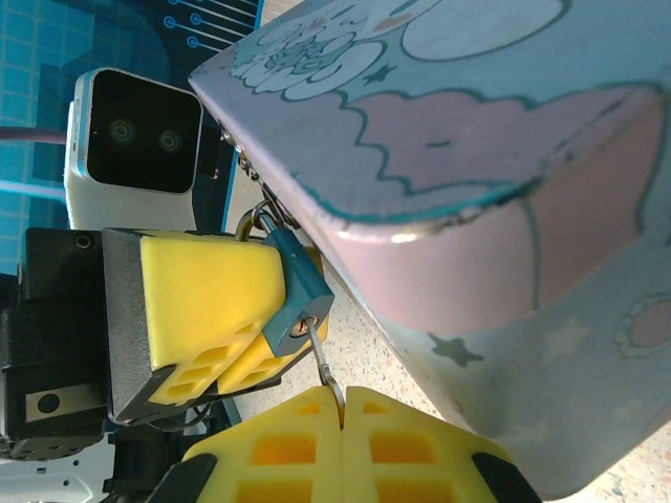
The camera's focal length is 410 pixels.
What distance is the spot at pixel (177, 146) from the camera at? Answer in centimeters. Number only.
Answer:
17
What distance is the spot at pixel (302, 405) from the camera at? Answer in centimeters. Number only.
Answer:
8
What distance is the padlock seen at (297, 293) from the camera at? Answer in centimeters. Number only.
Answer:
10
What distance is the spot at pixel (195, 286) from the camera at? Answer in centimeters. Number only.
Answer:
10
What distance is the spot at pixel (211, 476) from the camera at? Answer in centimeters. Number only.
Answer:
6
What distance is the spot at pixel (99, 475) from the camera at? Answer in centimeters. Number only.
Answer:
42
